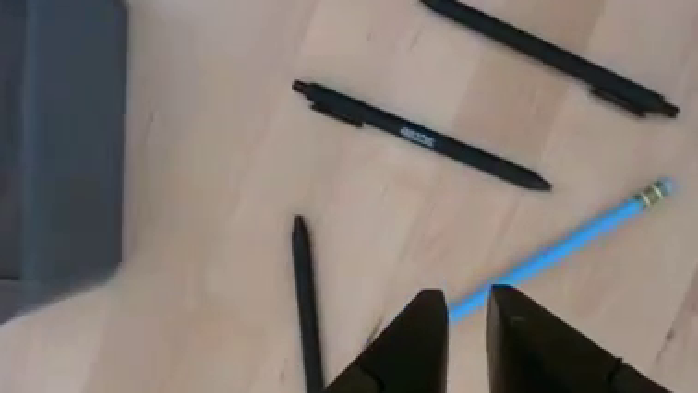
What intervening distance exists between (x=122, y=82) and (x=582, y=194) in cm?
26.2

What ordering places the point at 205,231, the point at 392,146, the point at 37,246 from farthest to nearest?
the point at 205,231, the point at 392,146, the point at 37,246

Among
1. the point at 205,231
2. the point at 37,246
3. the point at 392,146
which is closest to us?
the point at 37,246

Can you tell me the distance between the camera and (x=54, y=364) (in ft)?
1.201

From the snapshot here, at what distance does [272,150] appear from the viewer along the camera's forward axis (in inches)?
13.22

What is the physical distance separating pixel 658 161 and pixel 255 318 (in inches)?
9.00

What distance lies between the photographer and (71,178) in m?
0.310

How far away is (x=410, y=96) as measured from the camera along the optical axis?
318 millimetres

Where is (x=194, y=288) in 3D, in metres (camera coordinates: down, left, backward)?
(0.052, 0.087, -0.345)

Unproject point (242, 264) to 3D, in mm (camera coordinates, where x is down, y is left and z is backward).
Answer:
(38, 58, -339)

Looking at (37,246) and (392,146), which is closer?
(37,246)

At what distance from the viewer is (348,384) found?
6.9 centimetres

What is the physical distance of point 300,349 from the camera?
33.0cm

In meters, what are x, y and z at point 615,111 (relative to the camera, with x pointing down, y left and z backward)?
(-0.043, -0.135, -0.293)

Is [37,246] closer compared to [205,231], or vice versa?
[37,246]

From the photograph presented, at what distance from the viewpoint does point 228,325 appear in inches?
13.39

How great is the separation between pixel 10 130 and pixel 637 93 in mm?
356

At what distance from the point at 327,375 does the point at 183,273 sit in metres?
0.100

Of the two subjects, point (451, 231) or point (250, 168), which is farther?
point (250, 168)

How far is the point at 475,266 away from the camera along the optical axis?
12.10 inches

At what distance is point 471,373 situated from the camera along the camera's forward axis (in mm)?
306

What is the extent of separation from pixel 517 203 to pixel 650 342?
0.096m

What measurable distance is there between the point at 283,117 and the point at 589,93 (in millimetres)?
163
